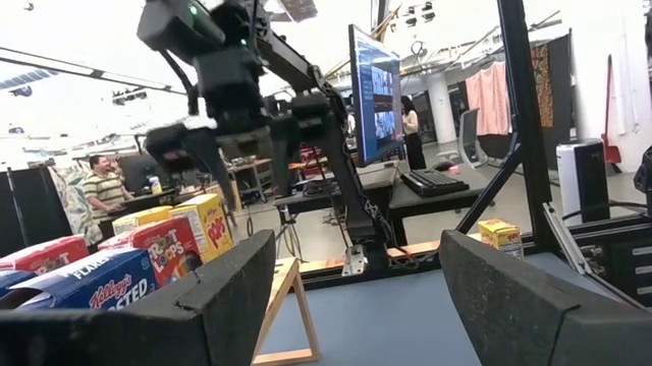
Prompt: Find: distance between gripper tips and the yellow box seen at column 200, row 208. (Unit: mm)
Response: My estimate: 352 mm.

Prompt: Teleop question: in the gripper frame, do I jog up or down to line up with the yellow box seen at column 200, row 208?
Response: Move down.

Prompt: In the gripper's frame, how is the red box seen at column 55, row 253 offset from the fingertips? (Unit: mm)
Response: Shift 262 mm left, 106 mm down and 164 mm forward.

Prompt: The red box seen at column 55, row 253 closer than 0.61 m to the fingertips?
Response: yep

